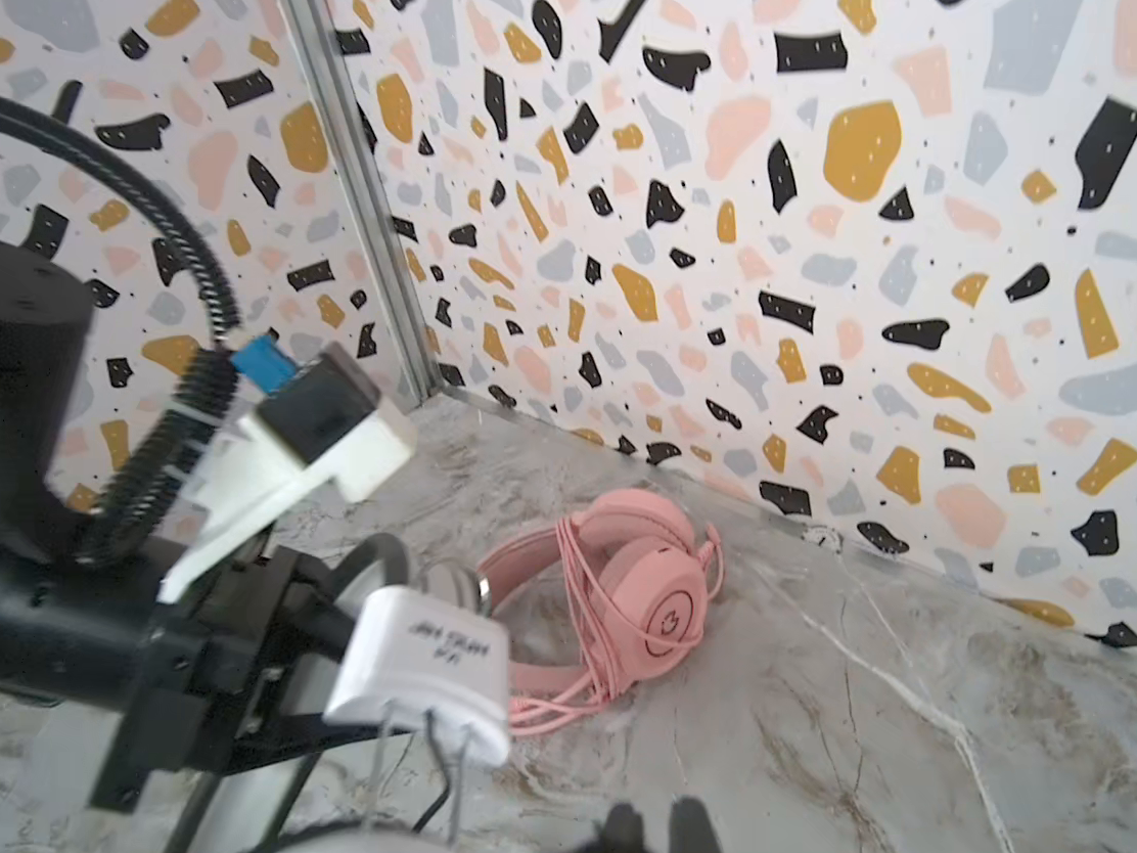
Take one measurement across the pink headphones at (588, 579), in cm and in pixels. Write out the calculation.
Actual size ≈ 14.4 cm
Opposite edges: (560, 521), (638, 681)
Size in the image = √((638 - 560)² + (681 - 521)²) = 178 px
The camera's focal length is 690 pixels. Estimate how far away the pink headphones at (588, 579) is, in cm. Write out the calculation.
Depth = focal length × actual size / size in the image = 690 × 14.4 / 178 = 55.8 cm
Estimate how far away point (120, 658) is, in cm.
22.8
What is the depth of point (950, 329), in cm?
51.6
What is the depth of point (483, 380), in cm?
90.3
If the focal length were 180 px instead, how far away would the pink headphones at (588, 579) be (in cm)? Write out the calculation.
Depth = focal length × actual size / size in the image = 180 × 14.4 / 178 = 14.6 cm
